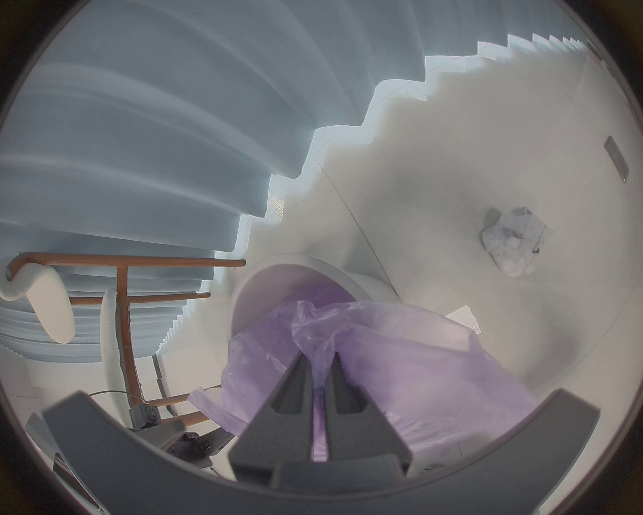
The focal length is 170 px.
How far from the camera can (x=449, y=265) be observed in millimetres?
275

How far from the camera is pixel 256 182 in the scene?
447 millimetres

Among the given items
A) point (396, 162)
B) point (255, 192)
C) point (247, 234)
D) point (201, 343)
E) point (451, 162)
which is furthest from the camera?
point (201, 343)

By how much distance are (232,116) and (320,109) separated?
202 mm

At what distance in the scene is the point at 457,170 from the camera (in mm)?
268

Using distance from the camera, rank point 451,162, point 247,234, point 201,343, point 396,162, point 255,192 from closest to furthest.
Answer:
point 451,162, point 396,162, point 255,192, point 247,234, point 201,343

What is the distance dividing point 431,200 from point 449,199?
3.7cm

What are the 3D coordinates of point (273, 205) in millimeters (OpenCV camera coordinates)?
(-153, -170, 529)

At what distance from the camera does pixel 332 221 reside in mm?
413

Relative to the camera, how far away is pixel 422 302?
0.298 metres

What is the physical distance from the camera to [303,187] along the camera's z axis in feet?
1.538

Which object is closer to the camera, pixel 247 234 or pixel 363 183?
pixel 363 183

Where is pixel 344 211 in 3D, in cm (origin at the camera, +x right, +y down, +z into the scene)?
(5.6, -11.1, 39.7)

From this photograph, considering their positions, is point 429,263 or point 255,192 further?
point 255,192

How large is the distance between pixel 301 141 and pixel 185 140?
0.273 meters

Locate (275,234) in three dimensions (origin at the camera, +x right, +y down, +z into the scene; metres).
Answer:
(-0.137, -0.073, 0.511)

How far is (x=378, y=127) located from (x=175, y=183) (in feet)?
1.600

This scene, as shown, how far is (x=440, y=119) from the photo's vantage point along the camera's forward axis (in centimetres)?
27.8

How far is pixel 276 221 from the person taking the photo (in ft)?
1.690

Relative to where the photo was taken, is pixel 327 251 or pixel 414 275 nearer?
pixel 414 275

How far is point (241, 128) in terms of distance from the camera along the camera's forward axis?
0.856 ft

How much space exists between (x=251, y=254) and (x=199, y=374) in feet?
3.058

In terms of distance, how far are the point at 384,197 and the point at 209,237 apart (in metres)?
0.529
